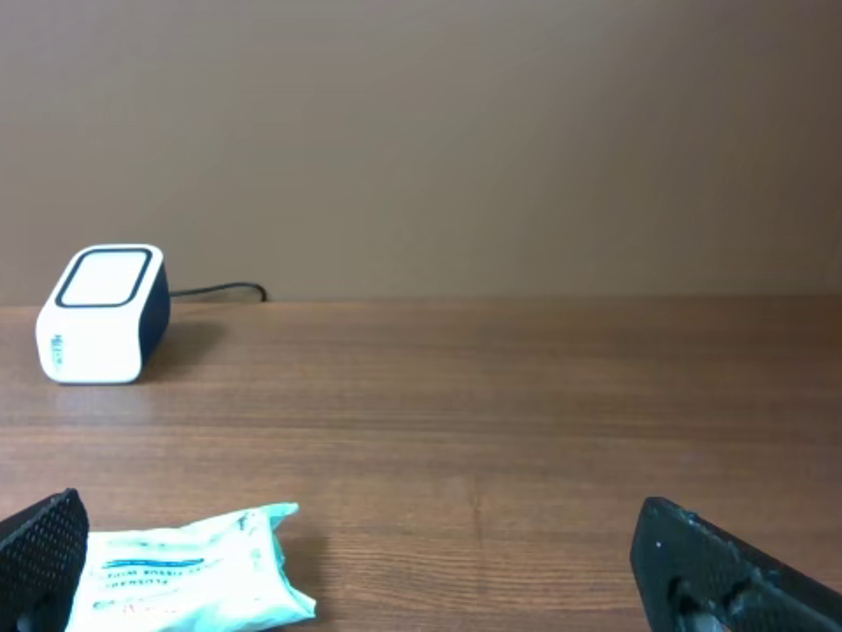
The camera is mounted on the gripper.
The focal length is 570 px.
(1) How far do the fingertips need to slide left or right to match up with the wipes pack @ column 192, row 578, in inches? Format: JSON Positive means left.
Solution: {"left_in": 3.2}
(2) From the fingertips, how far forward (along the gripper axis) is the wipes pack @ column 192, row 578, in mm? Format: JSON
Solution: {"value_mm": 122}
